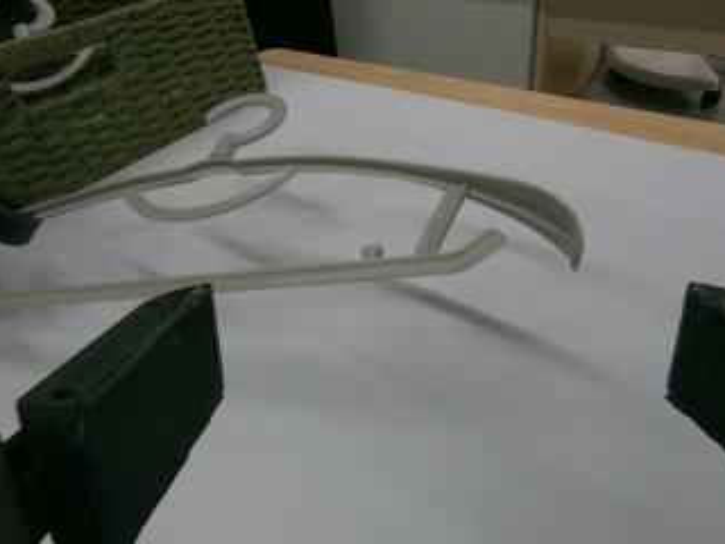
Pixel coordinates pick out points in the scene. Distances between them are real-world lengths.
The distance of pixel 116,252 from pixel 340,488 is about 10.1 inches.
The distance of pixel 21,100 from pixel 653,490 is about 19.4 inches.
The distance of pixel 116,200 from pixel 499,41 is about 52.4 inches.
